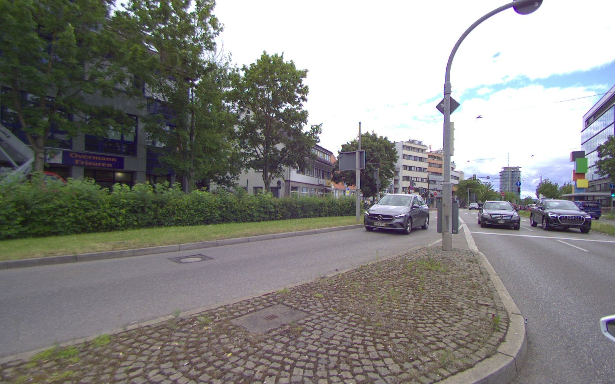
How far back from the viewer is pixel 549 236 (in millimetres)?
12334

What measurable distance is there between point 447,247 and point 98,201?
35.6 ft

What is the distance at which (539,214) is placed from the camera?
667 inches

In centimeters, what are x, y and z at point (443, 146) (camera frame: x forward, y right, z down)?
(793, 337, -116)

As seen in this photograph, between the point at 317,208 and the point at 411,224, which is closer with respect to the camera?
the point at 411,224

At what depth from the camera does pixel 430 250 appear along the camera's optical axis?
7.37 metres

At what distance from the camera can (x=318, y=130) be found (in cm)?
3018

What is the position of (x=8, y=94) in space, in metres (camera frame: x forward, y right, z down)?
(14.04, -13.42, -4.27)

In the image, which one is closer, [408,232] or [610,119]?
[408,232]

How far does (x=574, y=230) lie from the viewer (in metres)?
14.9

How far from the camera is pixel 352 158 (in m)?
16.2

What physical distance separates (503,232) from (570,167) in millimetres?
70508

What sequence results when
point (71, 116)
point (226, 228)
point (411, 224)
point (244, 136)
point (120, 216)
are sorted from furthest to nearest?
point (244, 136) > point (71, 116) > point (411, 224) > point (120, 216) > point (226, 228)

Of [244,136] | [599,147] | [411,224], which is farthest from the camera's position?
[599,147]

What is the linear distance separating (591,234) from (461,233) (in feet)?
21.7

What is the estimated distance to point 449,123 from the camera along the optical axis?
8.06 meters

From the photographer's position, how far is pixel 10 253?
5943mm

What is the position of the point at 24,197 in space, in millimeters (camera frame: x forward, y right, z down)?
(9055, -8196, 82)

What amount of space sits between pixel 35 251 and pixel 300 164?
2640 cm

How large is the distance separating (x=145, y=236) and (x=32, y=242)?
2.30 metres

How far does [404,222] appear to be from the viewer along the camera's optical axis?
1248 cm

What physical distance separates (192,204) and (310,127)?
58.3ft

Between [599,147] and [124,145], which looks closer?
[124,145]
